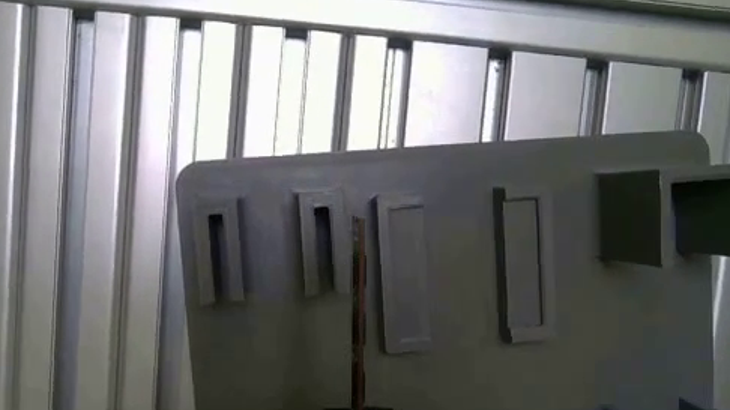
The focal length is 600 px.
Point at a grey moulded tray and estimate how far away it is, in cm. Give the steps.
Location: (538, 289)
Edges: (189, 339), (710, 333)
Apparent size = sqrt((710 - 189)^2 + (339 - 333)^2) = 521 px
True size: about 20.7 cm
Depth = focal length * true size / apparent size = 600 * 20.7 / 521 = 23.8 cm
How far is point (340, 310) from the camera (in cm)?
22.4
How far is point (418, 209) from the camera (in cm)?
21.8
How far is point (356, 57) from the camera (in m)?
0.226
